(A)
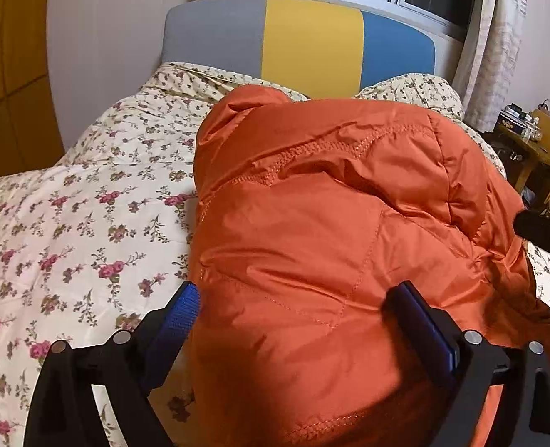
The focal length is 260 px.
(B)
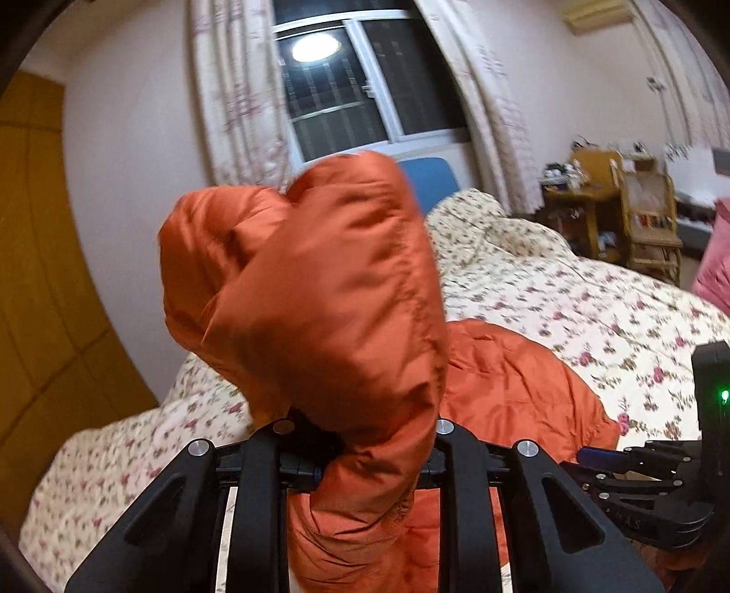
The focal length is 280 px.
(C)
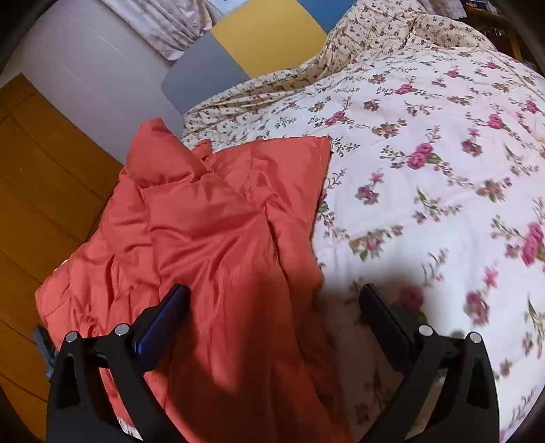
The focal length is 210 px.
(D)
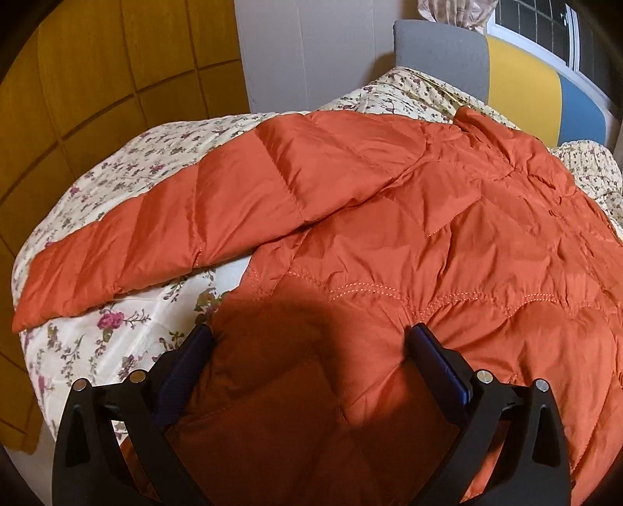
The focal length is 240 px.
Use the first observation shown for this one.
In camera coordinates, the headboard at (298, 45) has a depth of seventy-five centimetres.
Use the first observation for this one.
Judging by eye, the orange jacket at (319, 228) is eleven centimetres from the camera.
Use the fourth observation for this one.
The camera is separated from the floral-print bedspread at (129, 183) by twenty-nine centimetres.
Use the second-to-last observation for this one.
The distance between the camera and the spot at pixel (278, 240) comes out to fourteen centimetres.
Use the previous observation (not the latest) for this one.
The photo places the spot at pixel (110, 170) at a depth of one hundred twenty-nine centimetres.
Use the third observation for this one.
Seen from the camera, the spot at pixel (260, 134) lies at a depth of thirty centimetres.
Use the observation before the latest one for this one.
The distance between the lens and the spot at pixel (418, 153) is thirteen centimetres.
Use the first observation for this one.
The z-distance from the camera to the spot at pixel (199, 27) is sixty-nine centimetres.
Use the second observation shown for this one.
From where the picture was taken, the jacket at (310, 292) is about six centimetres away.
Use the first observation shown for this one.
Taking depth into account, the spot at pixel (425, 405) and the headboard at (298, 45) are ninety-seven centimetres apart.
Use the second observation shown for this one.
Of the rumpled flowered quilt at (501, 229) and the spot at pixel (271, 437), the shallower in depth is the spot at pixel (271, 437).
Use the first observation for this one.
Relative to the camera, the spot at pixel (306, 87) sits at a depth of eighty-two centimetres.
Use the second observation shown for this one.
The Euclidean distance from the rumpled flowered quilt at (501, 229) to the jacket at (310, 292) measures one hundred fifteen centimetres.
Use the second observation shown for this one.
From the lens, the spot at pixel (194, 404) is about forty-five centimetres away.
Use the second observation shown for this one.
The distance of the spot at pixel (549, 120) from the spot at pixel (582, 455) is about two hundred twenty-two centimetres.
